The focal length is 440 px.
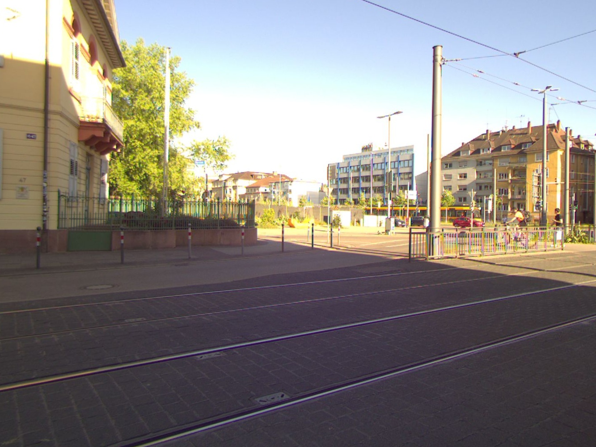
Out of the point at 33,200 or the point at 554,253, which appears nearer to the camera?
the point at 33,200

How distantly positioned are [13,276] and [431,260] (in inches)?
398

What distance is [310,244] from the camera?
17871 mm

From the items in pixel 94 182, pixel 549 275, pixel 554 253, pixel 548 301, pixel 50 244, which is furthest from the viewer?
pixel 94 182

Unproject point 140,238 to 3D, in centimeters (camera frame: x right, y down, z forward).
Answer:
(-548, 50, 1551)

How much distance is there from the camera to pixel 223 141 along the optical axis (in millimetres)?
60669

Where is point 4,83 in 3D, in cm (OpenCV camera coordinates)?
(-879, -403, 1328)

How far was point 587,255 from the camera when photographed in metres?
14.5

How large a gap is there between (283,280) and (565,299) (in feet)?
16.2

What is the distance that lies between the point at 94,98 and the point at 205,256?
25.4 feet

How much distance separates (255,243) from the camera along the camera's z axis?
17628 millimetres

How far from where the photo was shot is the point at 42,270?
10.5 metres

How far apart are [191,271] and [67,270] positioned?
118 inches

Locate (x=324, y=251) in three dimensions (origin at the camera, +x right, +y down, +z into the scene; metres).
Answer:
(0.92, 0.94, 15.33)

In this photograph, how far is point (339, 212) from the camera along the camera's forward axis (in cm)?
5581

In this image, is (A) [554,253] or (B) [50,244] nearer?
(B) [50,244]

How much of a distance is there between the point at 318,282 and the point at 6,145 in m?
10.9

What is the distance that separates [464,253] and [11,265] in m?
13.0

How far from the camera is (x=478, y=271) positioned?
1053cm

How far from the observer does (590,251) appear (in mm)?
15803

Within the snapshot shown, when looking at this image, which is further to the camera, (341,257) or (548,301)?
(341,257)

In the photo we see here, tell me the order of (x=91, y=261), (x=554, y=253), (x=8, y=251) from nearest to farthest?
1. (x=91, y=261)
2. (x=8, y=251)
3. (x=554, y=253)

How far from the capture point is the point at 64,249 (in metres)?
14.1
